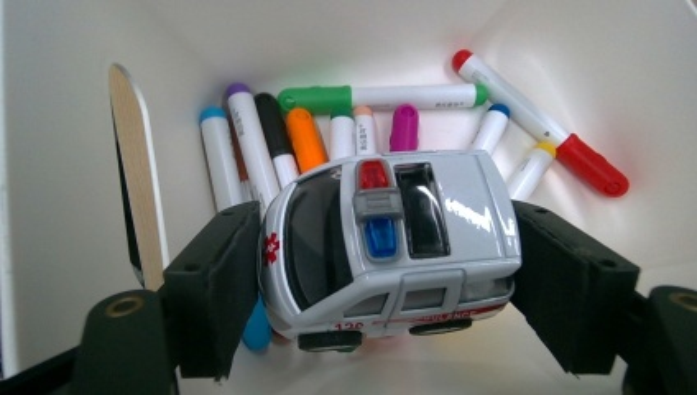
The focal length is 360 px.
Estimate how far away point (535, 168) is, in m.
0.219
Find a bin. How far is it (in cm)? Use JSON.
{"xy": [595, 56], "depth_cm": 20.8}
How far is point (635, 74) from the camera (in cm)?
19.4
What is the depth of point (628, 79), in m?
0.197
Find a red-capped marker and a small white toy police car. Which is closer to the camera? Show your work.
Red-capped marker: at (577, 155), depth ~ 21.4 cm
Small white toy police car: at (390, 257), depth ~ 7.5 cm
Depths: 7.5 < 21.4
Closer to the camera: small white toy police car
